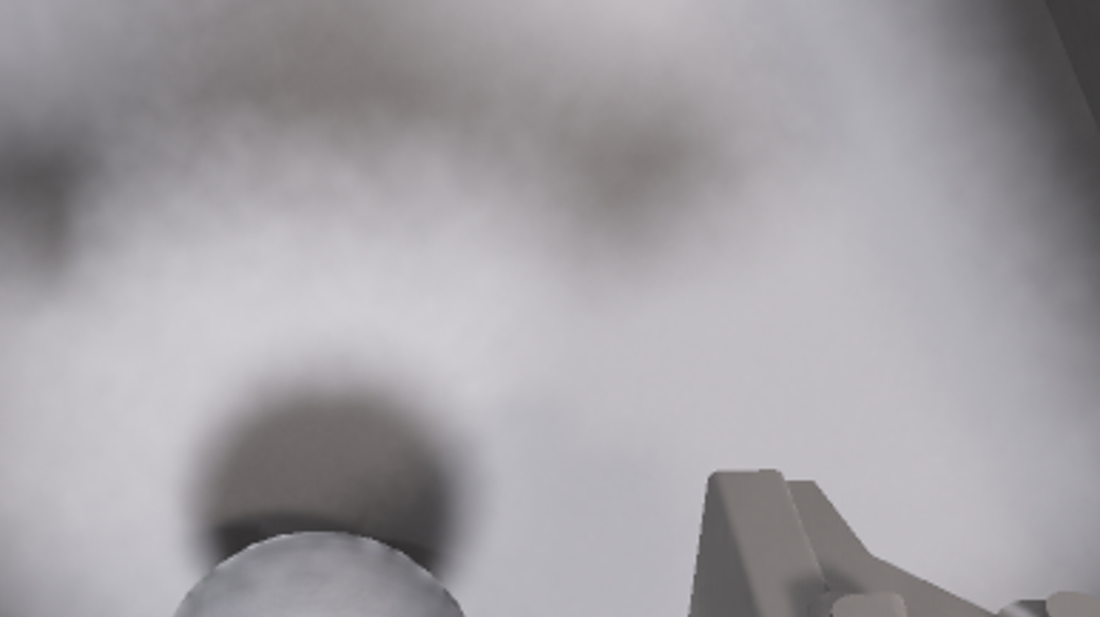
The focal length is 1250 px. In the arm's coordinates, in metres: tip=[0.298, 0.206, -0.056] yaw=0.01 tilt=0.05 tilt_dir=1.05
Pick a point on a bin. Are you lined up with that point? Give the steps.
Bin: at (430, 368)
Where the gripper would land: (336, 354)
Offset right in the image: about 0.011 m
Offset up in the image: about -0.002 m
Image right, in the arm's axes = (cos(yaw), sin(yaw)) = (cos(0.01), sin(0.01)) = (1.000, 0.010)
Image up, in the arm's axes = (-sin(yaw), cos(yaw)) = (-0.010, 1.000)
Move = offset right * image right + offset up * image up = 0.011 * (1.000, 0.010) + (-0.002) * (-0.010, 1.000) = (0.011, -0.002) m
New position = tip + move = (0.298, 0.206) + (0.011, -0.002) = (0.309, 0.204) m
Length of the move = sqrt(0.011^2 + (-0.002)^2) = 0.011 m
Lined up (within 0.02 m)? 0.011 < 0.02, so yes
